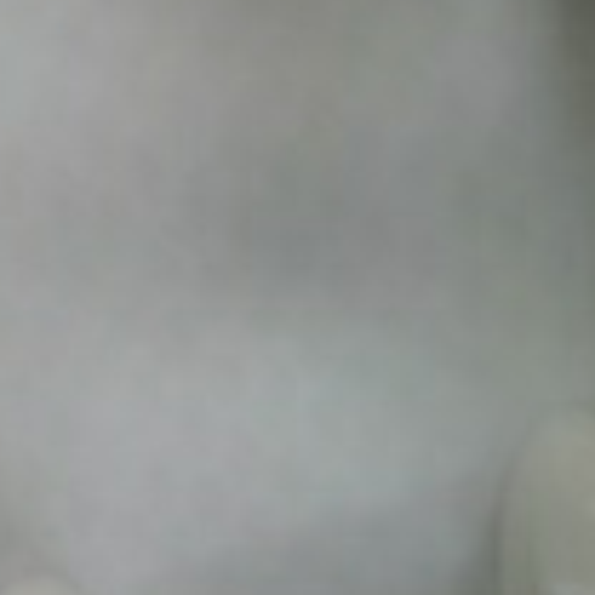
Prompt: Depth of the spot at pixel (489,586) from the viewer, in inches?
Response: 7.2

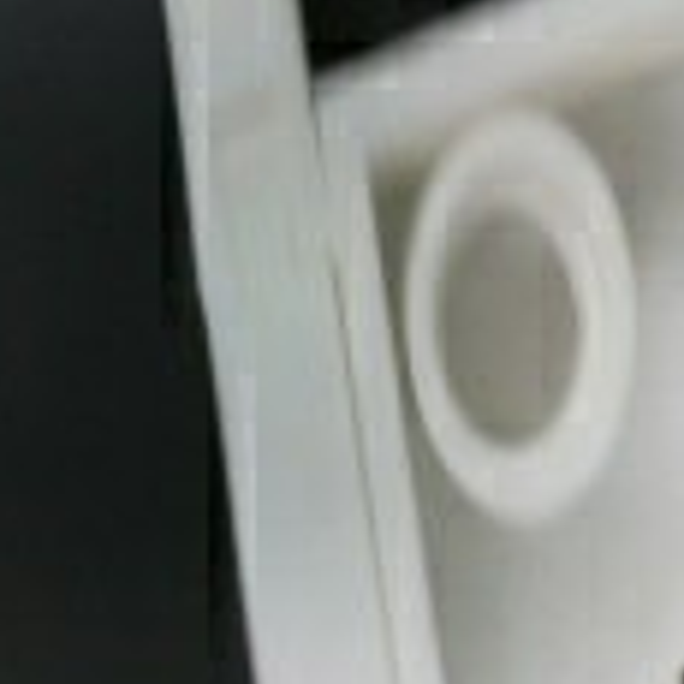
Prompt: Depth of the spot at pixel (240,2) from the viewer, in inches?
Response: 6.0

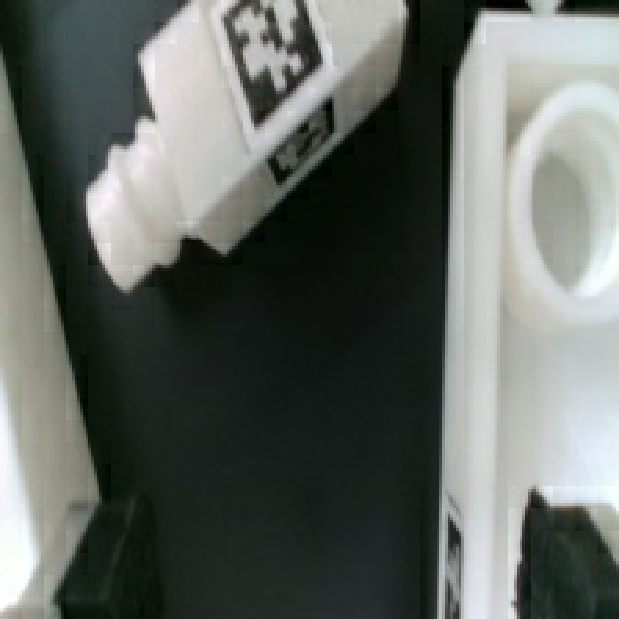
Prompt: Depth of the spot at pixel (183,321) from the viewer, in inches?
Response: 5.6

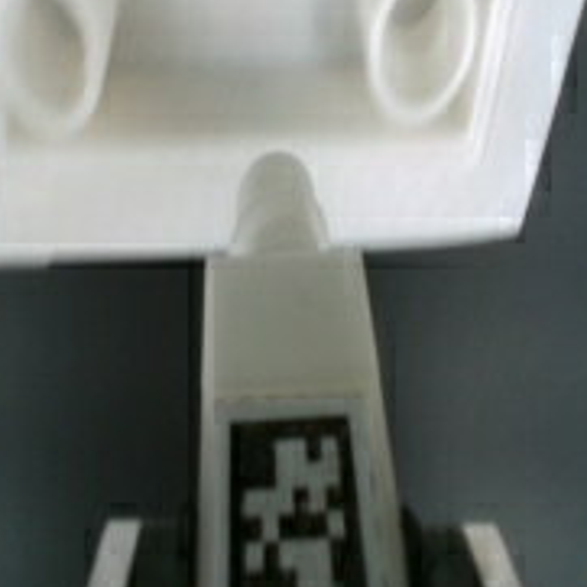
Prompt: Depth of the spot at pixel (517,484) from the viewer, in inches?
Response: 12.5

